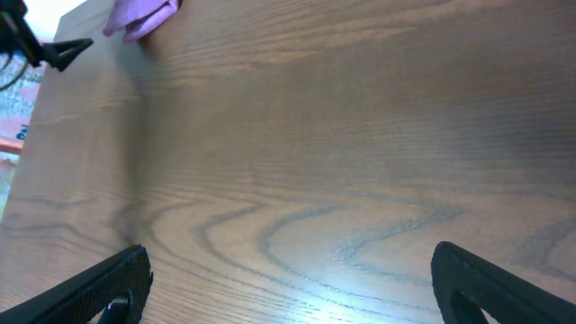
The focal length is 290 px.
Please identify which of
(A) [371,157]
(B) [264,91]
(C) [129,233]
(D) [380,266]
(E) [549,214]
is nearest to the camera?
(E) [549,214]

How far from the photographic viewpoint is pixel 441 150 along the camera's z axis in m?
0.251

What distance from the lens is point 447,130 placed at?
25.2 centimetres

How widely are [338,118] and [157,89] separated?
0.342 metres

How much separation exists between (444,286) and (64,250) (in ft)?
2.140

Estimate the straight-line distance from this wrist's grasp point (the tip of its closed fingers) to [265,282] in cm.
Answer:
23.5

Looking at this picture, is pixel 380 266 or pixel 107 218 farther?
pixel 107 218

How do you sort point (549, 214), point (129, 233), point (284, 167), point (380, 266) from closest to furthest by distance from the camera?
point (549, 214)
point (380, 266)
point (284, 167)
point (129, 233)

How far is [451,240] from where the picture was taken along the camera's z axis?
232mm

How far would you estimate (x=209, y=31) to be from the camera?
1.516 feet

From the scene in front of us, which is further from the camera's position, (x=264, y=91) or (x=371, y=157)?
(x=264, y=91)

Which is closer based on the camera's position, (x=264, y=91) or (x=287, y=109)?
(x=287, y=109)

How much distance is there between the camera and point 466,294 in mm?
75

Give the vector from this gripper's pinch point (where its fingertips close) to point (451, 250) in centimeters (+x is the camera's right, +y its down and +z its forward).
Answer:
(4.9, -0.9, -1.0)

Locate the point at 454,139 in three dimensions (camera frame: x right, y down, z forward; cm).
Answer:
(14.4, -1.9, 24.8)

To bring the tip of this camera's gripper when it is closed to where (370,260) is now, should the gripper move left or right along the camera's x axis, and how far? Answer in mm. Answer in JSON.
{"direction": "right", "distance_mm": 76}

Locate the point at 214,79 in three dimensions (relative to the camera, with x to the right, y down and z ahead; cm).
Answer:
(-10.3, -11.9, 42.6)

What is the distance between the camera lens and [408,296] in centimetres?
23.9

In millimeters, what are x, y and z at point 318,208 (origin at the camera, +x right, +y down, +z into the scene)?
(33, 48, 298)

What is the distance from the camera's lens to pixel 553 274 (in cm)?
19.7

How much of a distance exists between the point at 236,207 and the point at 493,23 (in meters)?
0.315

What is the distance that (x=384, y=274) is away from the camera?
0.826 feet

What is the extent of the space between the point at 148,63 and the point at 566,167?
590 mm

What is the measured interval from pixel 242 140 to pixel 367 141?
6.26 inches

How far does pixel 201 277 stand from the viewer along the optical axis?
0.355 m

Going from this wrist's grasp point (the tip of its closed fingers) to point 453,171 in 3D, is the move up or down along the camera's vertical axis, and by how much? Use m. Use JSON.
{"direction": "up", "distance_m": 0.026}

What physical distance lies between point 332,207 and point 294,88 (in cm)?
14.9
